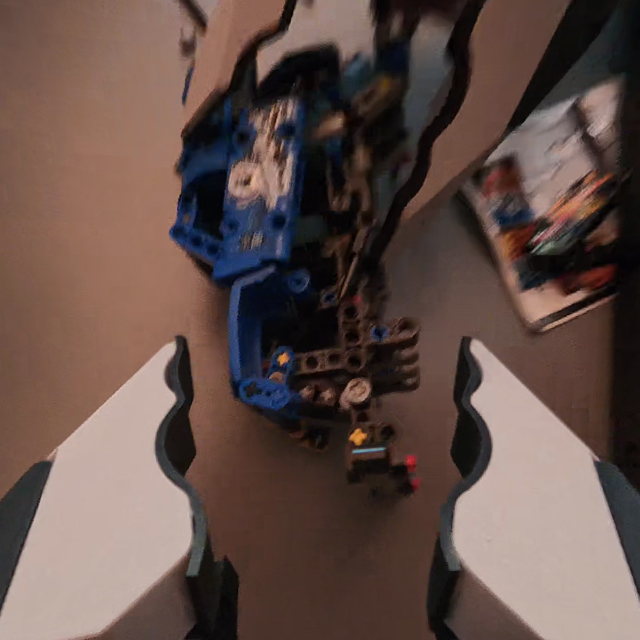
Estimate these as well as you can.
Q: What depth does the camera see the surface at (482, 113) at in millimeters? Spell it out.
A: One hundred seventy-five millimetres.
Q: What depth does the camera see the surface at (430, 350) at in millimeters? Spell it out.
A: Two hundred twenty-six millimetres.
Q: What depth does the camera see the surface at (360, 10) at in millimeters? Spell it out.
A: Two hundred ninety-six millimetres.
Q: What depth does the camera see the surface at (584, 188) at in millimeters? Spell it out.
A: Two hundred fifty-three millimetres.
Q: What depth does the camera see the surface at (94, 120) at in millimeters? Spell it out.
A: Two hundred fifty-four millimetres.
Q: What depth does the camera see the surface at (458, 311) at in millimeters? Spell it out.
A: Two hundred thirty-five millimetres.
